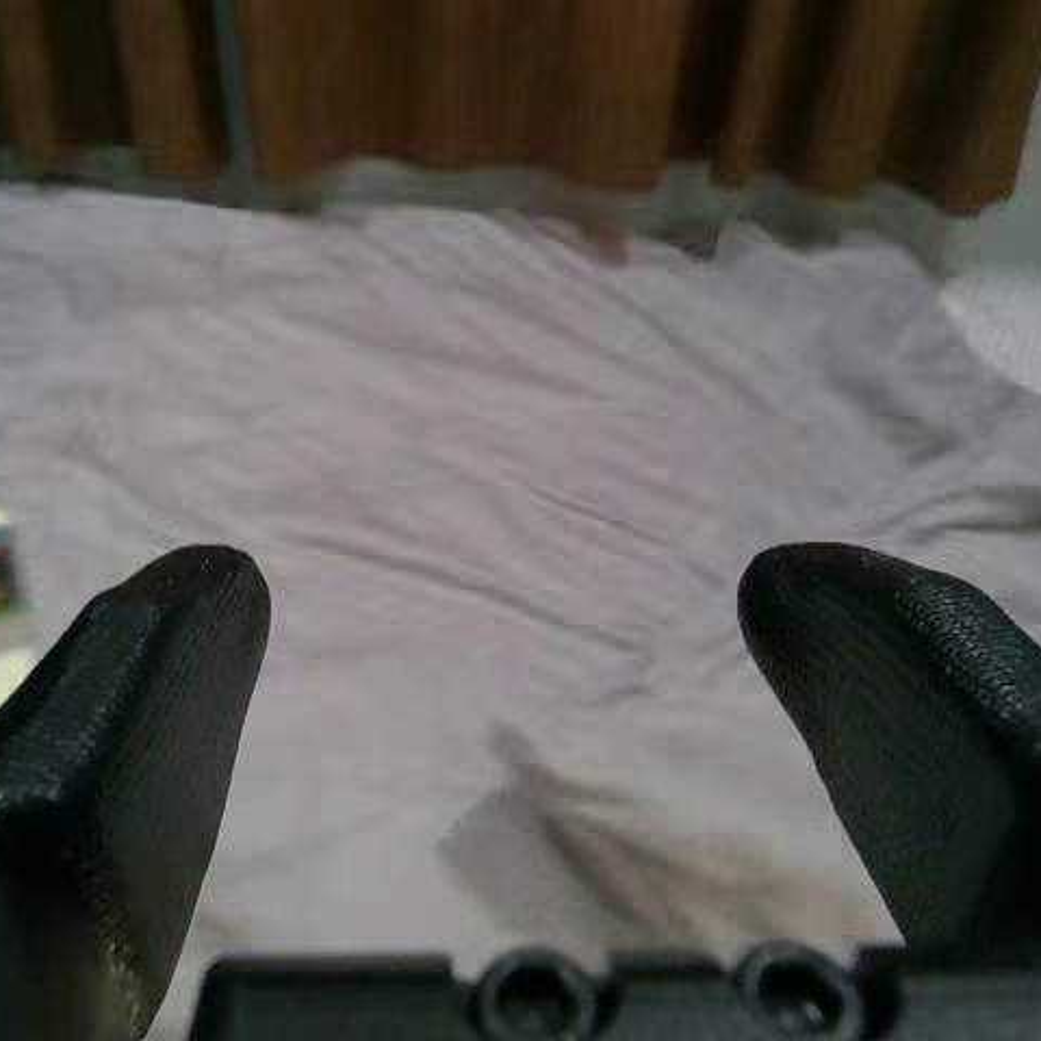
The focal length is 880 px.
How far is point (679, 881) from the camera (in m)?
0.375
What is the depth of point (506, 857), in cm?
42.5
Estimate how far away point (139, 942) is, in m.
0.069
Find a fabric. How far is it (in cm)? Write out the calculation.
Location: (842, 96)
Edges: (254, 106), (1029, 106)
Size in the image = 1029 - 254 = 775 px
True size ~ 87.0 cm
Depth = focal length * true size / size in the image = 880 * 87.0 / 775 = 98.8 cm
